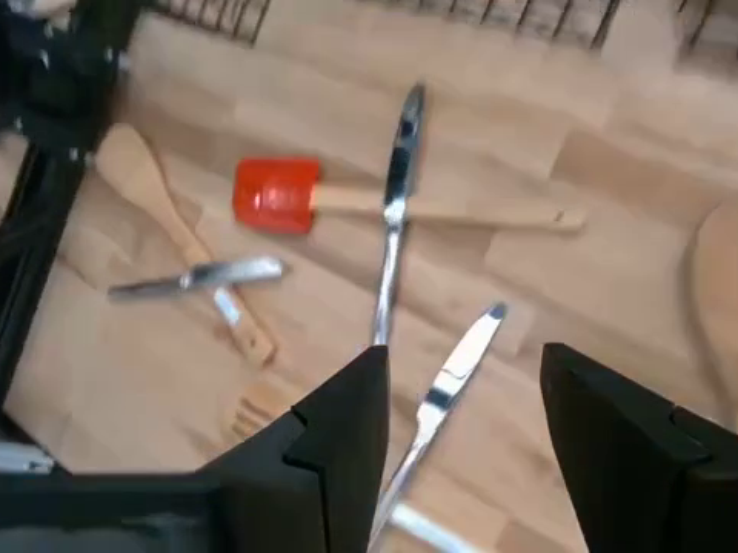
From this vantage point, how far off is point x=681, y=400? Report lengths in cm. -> 28.7 cm
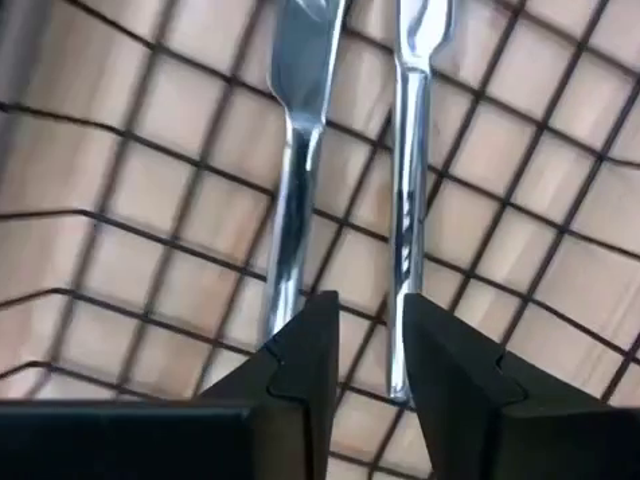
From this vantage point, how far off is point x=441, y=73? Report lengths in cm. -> 14.1 cm
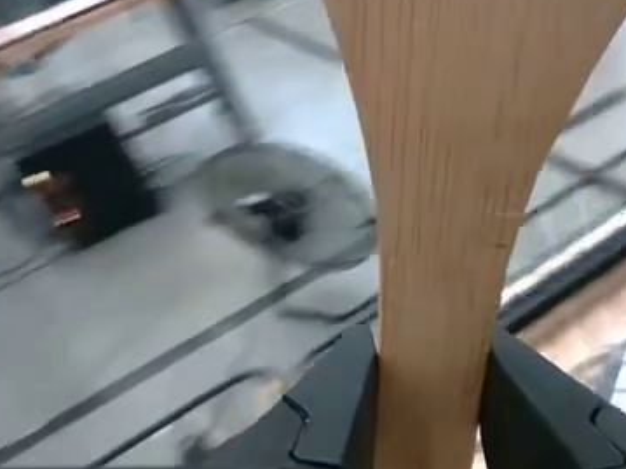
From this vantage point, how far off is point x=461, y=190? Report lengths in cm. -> 7.7 cm
